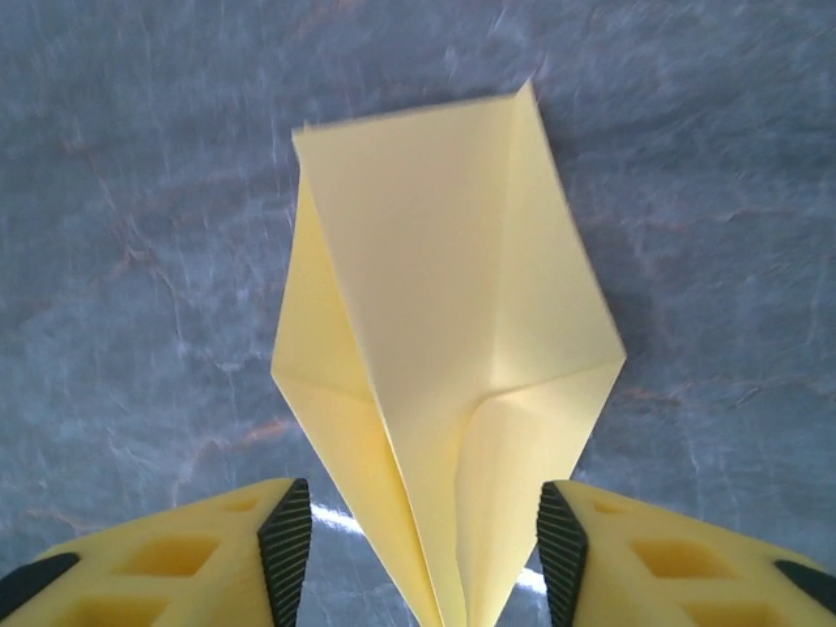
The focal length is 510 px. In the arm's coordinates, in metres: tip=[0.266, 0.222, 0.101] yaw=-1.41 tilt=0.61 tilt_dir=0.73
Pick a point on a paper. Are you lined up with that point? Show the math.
Paper: pixel (448, 358)
Spot straight below the gripper: (507, 429)
Offset right in the image ≈ -0.016 m
Offset up in the image ≈ 0.023 m
Image right, in the arm's axes = (cos(yaw), sin(yaw)) = (cos(-1.41), sin(-1.41)) = (0.160, -0.987)
Image up, in the arm's axes = (-sin(yaw), cos(yaw)) = (0.987, 0.160)
Move = offset right × image right + offset up × image up = -0.016 × (0.160, -0.987) + 0.023 × (0.987, 0.160) = (0.020, 0.019) m
New position = tip + move = (0.266, 0.222) + (0.020, 0.019) = (0.286, 0.241) m
Distance to move = √(0.020² + 0.019²) = 0.028 m
Lined up (within 0.02 m)? 0.028 ≥ 0.02, so no
